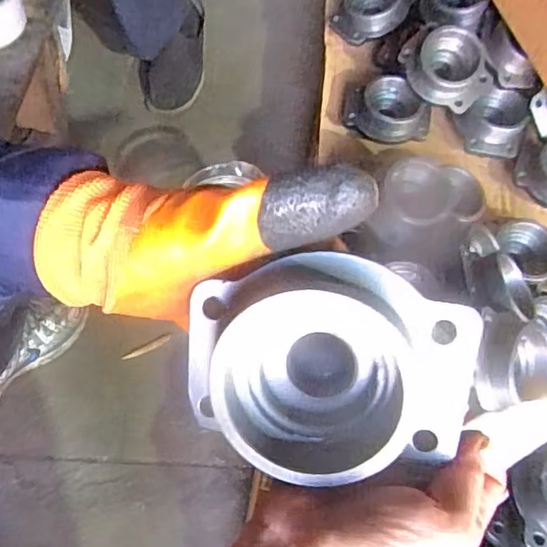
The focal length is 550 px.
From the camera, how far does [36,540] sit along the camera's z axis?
660 millimetres

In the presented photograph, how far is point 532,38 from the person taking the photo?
0.82 meters

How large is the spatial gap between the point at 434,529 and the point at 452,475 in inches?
1.37

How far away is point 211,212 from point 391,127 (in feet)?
2.23

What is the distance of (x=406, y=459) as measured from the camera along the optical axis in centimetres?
24.6

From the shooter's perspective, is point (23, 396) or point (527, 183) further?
point (527, 183)

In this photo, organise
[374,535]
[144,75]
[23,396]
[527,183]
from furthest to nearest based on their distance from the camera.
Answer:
1. [144,75]
2. [527,183]
3. [23,396]
4. [374,535]

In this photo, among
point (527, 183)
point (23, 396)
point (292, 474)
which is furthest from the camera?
point (527, 183)

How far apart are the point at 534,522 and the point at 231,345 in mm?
426

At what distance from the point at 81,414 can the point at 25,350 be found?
11.9cm

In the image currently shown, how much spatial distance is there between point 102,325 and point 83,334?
0.105ft

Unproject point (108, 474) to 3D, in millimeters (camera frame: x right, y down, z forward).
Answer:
(-231, 282, 719)

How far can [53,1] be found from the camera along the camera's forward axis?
735 mm

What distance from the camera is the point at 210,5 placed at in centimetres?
125.5

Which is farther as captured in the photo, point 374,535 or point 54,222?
point 54,222

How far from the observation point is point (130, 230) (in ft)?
0.78

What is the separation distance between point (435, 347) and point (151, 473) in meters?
0.60

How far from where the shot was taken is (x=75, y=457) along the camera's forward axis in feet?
2.36

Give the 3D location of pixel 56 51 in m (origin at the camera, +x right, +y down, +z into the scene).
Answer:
(-0.307, -0.305, 0.791)

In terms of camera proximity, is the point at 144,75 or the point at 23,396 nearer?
the point at 23,396

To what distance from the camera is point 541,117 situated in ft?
2.90

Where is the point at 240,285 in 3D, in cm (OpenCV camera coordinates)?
(-1.6, 0.7, 24.9)

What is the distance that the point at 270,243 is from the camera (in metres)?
0.23
